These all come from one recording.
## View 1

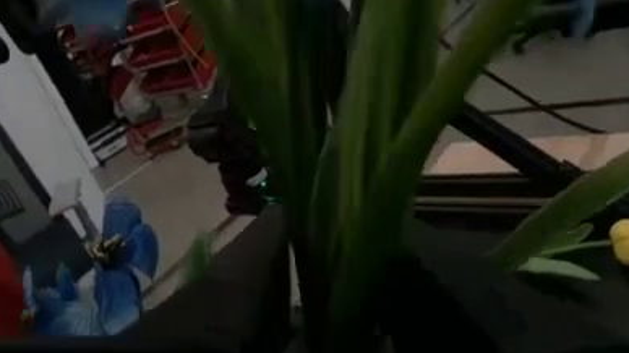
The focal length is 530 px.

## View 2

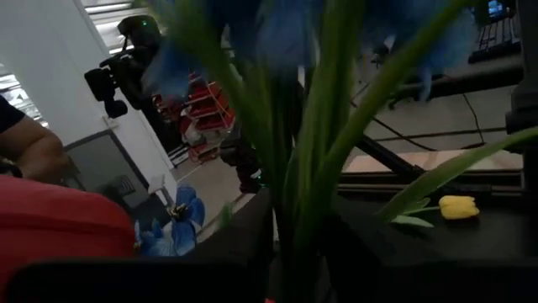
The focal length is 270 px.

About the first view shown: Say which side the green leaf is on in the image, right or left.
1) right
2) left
1
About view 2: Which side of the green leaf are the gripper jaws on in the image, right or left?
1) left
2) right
1
